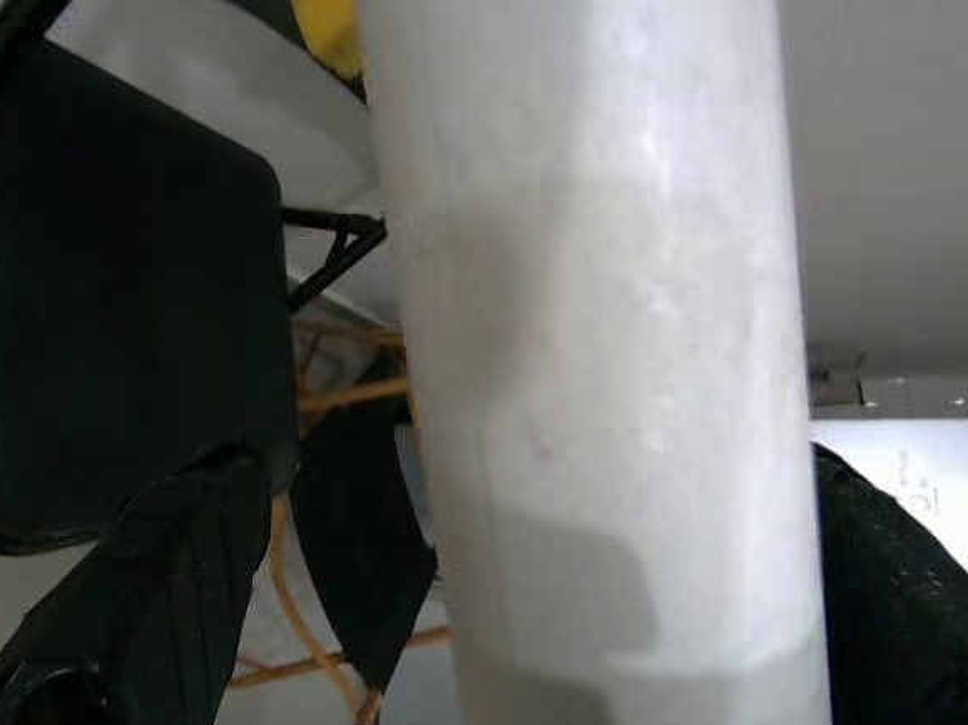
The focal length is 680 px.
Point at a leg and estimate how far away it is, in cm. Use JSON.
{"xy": [601, 418], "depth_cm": 6.1}
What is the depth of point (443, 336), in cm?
6.9
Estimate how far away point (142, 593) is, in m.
0.069
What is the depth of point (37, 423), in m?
0.468
